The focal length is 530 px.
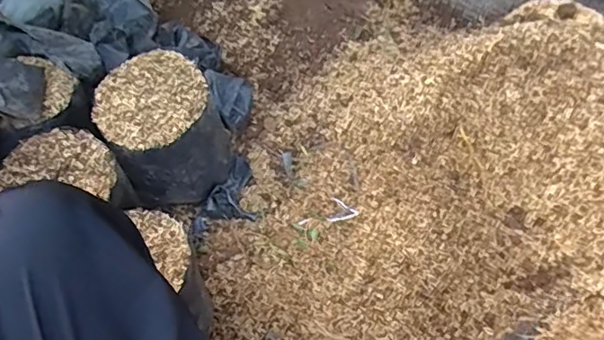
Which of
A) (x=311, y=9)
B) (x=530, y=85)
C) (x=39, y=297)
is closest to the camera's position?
(x=39, y=297)

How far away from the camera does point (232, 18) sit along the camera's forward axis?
3.584 ft

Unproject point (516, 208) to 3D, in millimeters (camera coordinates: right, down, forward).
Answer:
(311, 59, 806)

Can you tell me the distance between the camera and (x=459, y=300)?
71.0 centimetres

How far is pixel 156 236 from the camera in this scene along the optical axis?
0.59 m

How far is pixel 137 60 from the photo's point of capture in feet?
2.43

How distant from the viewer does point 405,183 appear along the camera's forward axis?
2.475ft

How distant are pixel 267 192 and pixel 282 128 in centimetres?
13.4

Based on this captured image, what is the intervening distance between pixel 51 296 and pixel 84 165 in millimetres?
388

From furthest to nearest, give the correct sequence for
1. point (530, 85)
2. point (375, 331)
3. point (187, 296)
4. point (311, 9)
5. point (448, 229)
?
point (311, 9), point (530, 85), point (448, 229), point (375, 331), point (187, 296)

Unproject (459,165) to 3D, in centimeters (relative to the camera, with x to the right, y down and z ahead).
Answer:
(22.5, -0.3, 79.2)

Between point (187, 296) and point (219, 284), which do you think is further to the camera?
point (219, 284)

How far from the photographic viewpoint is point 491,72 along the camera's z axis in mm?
807

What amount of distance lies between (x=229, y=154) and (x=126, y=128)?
17.5 centimetres

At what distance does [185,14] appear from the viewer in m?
1.10

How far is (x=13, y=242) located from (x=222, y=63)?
732 mm

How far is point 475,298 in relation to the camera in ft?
2.36

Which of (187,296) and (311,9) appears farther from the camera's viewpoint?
(311,9)

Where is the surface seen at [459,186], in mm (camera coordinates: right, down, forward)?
(224, 26, 787)

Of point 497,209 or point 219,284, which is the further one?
point 497,209

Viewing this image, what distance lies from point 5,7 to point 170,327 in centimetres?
77.4

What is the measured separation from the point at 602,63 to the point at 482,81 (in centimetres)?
17.2

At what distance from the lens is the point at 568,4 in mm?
952
